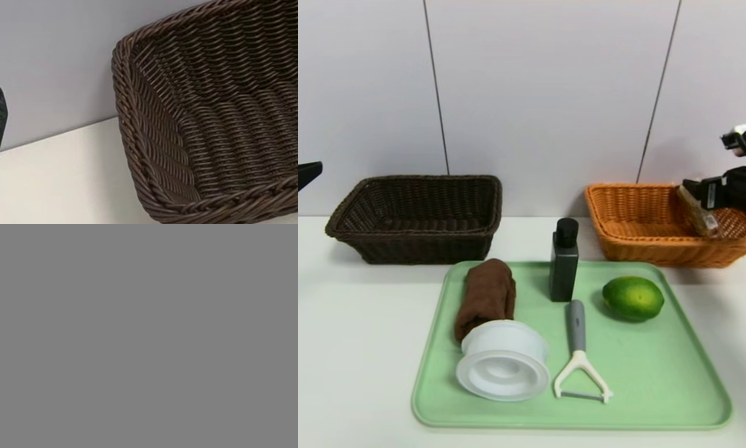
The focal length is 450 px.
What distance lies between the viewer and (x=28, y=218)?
17.45 inches

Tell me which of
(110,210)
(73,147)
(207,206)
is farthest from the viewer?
(73,147)

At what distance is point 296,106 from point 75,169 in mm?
226

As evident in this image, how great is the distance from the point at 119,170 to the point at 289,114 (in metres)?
0.17

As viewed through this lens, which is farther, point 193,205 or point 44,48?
point 44,48

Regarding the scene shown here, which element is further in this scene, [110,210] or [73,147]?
[73,147]

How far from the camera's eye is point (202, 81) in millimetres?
444

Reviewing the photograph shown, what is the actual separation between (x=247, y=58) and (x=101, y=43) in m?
0.14

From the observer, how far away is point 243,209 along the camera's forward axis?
11.01 inches

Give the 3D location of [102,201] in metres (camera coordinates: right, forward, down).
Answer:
(-0.044, 0.432, 0.086)

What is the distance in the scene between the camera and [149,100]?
400 mm

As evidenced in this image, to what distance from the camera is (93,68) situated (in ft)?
1.45

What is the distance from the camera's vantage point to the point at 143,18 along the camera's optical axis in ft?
1.34

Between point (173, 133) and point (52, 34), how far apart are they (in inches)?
5.61

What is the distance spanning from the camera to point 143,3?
1.303ft

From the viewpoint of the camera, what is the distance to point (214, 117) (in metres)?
0.44

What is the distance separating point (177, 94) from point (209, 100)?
0.113ft

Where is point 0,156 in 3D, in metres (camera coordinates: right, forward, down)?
(-0.169, 0.509, 0.051)

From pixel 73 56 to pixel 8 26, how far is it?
0.07m

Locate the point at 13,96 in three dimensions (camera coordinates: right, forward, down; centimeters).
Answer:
(-13.7, 45.4, -1.6)

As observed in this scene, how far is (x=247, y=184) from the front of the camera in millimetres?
386

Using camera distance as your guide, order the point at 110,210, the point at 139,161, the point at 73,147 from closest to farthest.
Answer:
the point at 139,161
the point at 110,210
the point at 73,147
